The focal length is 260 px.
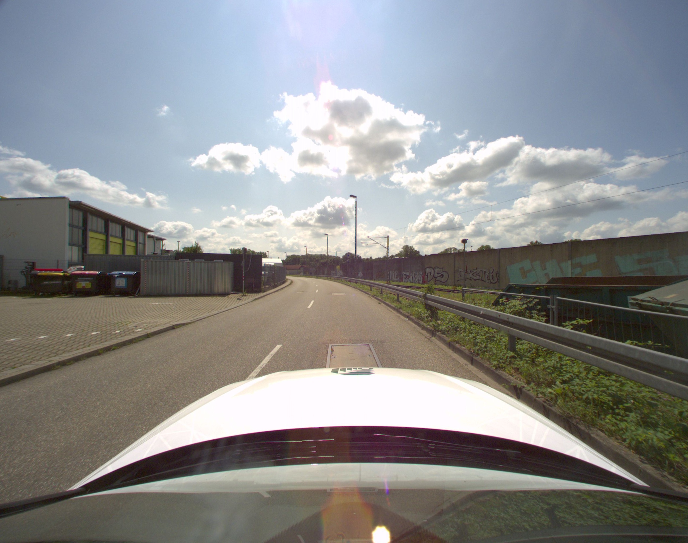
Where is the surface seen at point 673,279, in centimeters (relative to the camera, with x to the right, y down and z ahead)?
(481, 14, 381)

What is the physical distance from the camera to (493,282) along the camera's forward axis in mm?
25594

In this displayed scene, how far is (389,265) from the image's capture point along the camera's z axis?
46.3m

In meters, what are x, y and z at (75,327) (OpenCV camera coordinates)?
(-7.33, 1.54, 6.91)

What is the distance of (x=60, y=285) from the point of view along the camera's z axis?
14597mm

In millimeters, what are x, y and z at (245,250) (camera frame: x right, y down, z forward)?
(-8277, -1518, 20558)

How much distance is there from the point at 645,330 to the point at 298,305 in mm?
11071

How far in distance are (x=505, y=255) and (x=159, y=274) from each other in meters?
28.0

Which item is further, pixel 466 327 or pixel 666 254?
pixel 666 254

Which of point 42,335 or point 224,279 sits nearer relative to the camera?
point 42,335

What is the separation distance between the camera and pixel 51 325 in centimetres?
720

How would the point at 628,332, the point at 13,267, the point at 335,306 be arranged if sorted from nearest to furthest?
the point at 628,332 < the point at 335,306 < the point at 13,267

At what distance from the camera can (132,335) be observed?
6224 mm

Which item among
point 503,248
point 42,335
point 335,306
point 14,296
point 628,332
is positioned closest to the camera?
point 628,332

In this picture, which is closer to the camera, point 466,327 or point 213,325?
point 466,327

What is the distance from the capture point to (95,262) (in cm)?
1705

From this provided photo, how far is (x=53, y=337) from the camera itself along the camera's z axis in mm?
5922

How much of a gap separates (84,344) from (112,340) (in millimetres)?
441

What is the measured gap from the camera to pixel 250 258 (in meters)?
20.3

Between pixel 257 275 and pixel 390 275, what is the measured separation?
29419 mm

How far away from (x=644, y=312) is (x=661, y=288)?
101 centimetres

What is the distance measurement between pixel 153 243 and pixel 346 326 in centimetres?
4121

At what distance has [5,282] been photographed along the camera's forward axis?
56.2 ft
